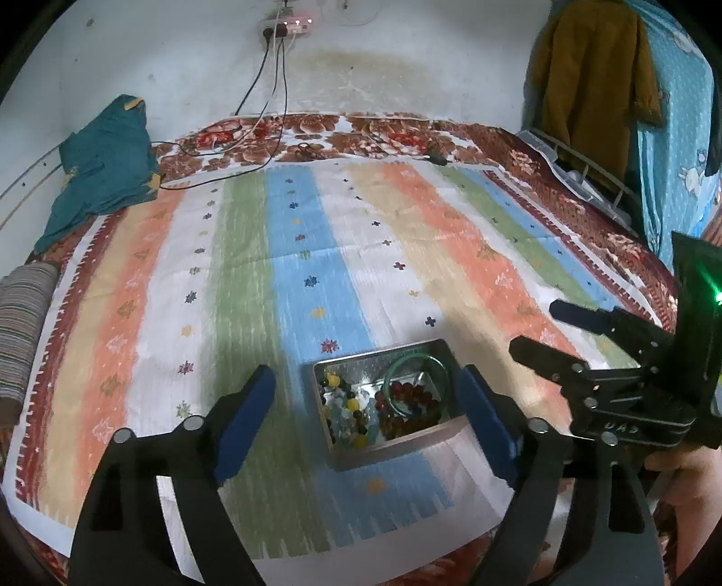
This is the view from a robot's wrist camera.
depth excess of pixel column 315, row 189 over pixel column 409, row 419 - 13 inches
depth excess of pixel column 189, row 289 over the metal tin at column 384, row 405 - 3 inches
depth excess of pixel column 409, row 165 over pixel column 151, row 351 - 19 inches
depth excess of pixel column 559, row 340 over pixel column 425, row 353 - 3 inches
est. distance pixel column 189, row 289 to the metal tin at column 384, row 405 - 13 inches
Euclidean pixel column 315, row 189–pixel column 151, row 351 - 19 inches
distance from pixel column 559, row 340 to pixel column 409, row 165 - 25 inches
